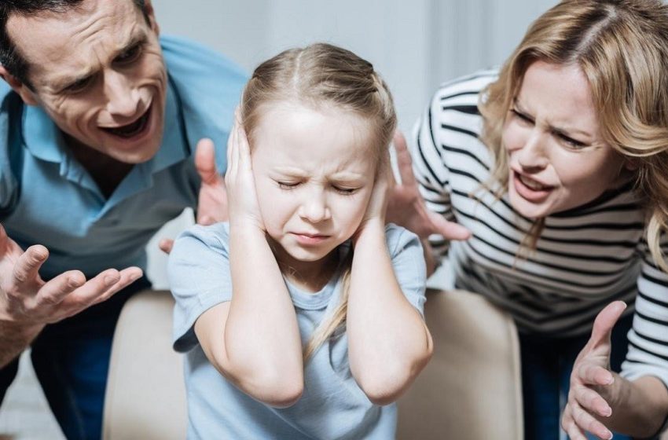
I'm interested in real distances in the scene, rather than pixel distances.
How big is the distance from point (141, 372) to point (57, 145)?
35 centimetres

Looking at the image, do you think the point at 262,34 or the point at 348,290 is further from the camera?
the point at 262,34

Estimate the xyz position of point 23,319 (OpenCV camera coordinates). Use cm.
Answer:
(-41, 13, 124)

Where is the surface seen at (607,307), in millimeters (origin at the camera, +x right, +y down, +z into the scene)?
(334, 107, 1138)

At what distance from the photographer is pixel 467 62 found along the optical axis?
2.15 meters

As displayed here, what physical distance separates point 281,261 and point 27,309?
1.14 ft

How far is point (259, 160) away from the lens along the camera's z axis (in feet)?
3.41

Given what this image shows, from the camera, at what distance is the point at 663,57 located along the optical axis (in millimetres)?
1176

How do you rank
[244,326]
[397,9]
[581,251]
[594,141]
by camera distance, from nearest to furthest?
[244,326], [594,141], [581,251], [397,9]

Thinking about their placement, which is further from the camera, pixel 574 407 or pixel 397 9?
pixel 397 9

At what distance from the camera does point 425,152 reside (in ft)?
4.82

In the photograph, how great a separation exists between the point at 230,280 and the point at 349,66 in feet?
0.92

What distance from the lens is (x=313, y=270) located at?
113 cm

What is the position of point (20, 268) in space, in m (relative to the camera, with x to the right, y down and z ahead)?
(-0.38, 0.06, 1.13)

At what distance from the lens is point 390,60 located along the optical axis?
2182mm

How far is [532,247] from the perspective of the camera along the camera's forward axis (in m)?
1.40

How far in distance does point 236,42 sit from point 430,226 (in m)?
1.06

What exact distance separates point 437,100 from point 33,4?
612 mm

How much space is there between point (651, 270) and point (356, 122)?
1.84 feet

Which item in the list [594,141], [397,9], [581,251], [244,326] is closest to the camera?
[244,326]

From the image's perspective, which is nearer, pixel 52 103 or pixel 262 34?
pixel 52 103

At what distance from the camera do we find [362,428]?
3.59ft

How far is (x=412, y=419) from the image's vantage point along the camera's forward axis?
1295 millimetres
